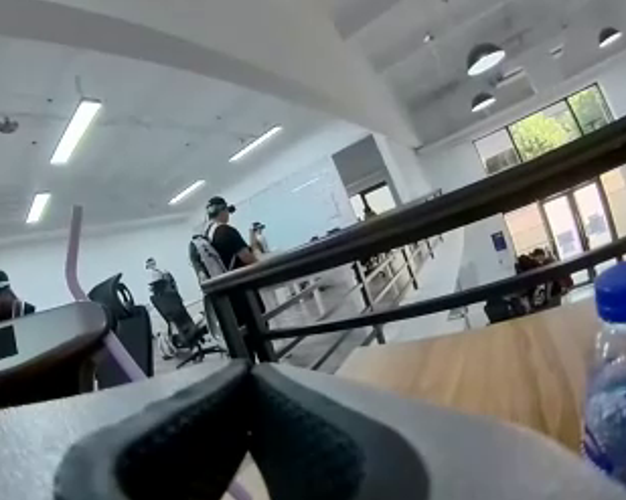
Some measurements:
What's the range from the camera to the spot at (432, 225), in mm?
711
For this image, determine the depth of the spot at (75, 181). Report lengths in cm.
444.9
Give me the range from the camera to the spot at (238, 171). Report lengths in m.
6.133
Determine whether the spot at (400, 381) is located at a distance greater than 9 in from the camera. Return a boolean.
true
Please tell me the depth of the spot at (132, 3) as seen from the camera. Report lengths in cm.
98.9
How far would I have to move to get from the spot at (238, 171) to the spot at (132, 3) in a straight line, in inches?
205.6
